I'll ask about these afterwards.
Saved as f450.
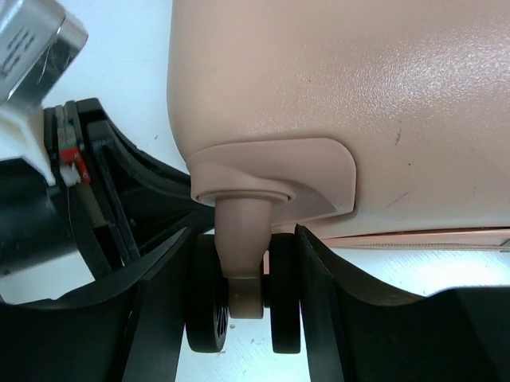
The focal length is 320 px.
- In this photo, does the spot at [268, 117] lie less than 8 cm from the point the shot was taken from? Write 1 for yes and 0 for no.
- 0
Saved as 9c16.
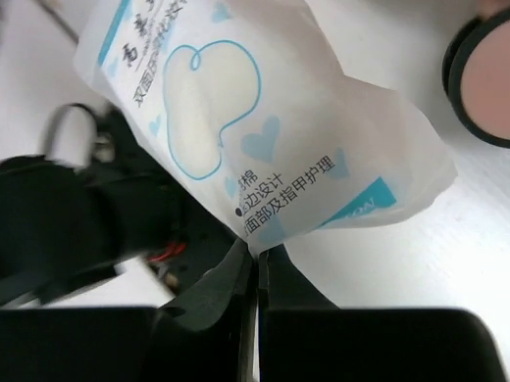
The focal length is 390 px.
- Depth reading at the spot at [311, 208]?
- 10.7 cm
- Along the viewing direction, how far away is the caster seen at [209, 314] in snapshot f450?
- 12.7 cm
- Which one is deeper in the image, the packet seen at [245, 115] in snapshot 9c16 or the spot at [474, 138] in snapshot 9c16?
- The spot at [474, 138] in snapshot 9c16
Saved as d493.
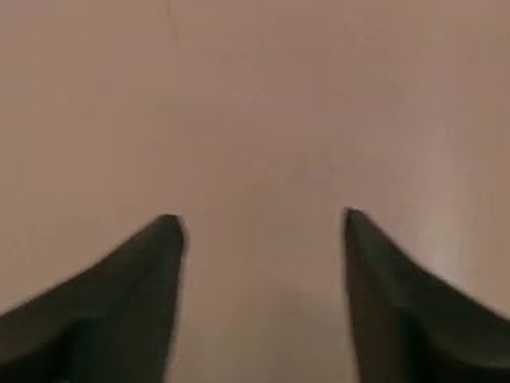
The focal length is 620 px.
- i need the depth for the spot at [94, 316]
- 8.8 cm
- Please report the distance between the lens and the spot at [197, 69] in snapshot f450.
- 11.9 cm
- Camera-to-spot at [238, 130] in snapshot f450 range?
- 11.4 cm
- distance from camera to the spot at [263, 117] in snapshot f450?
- 11.3 cm
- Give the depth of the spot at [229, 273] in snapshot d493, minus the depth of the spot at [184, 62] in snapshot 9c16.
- 7.8 cm
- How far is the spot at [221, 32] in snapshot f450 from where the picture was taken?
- 11.8 cm
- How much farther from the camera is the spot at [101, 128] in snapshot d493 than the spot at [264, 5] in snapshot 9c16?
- 12.1 cm
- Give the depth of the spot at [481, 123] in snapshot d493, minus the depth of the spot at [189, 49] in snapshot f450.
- 8.7 cm
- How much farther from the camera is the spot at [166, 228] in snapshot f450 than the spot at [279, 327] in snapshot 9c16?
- 17.7 cm
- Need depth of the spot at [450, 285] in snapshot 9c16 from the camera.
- 21.0 cm
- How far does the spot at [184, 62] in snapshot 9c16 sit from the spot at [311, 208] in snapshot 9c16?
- 6.2 cm
